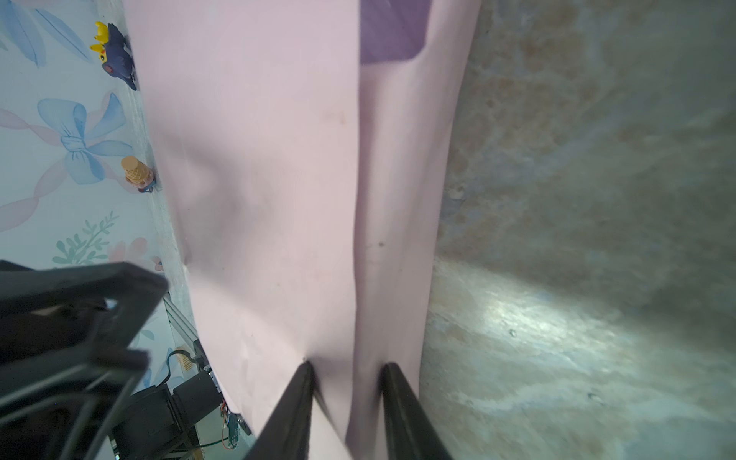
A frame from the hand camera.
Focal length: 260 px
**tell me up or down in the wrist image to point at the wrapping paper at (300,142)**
Up.

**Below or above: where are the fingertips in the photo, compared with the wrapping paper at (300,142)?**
Below.

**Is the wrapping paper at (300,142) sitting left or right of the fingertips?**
Left.

